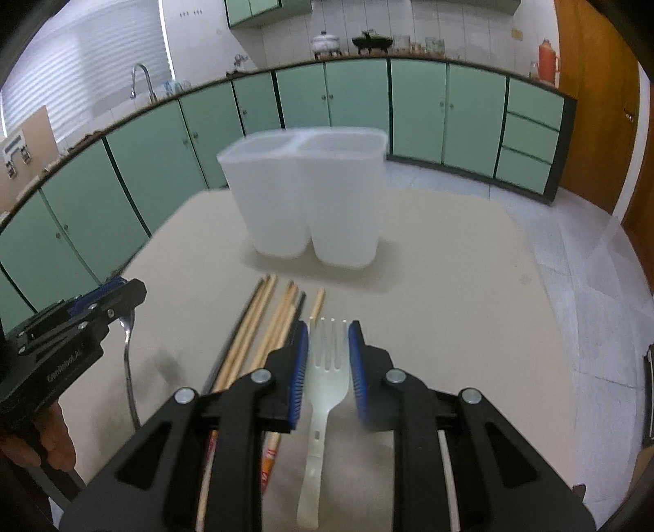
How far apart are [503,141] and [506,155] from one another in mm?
91

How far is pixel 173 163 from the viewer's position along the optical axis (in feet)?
3.80

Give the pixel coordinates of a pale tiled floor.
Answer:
(572, 246)

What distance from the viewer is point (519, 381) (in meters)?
0.15

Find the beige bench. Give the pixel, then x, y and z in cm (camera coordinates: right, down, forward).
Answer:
(450, 307), at (11.2, 3.6, 21.0)

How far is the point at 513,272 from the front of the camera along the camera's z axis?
0.23 m

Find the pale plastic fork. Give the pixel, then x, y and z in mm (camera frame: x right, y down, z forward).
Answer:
(327, 373), at (-1, 52, 118)

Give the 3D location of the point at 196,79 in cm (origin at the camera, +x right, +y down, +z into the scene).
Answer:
(-108.7, -155.7, 140.9)

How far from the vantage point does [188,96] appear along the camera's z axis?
1.04 m

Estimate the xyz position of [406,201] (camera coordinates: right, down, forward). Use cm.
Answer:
(11.1, -9.5, 33.6)

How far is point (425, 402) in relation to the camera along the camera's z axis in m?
0.07

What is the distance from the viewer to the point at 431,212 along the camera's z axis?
1.027 ft

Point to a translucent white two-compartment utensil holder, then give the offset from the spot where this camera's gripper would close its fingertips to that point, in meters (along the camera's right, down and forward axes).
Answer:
[315,197], offset (-0.012, -0.096, 0.075)

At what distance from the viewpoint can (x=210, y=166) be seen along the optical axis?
139.1 cm

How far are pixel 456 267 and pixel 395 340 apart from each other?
0.362 feet

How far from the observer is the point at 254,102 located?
1.51 metres

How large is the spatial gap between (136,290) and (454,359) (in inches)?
9.85

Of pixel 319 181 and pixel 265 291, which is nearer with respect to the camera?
pixel 319 181

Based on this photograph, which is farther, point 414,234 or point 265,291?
point 414,234

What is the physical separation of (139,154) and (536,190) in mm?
2366

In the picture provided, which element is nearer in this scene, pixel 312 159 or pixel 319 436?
pixel 319 436
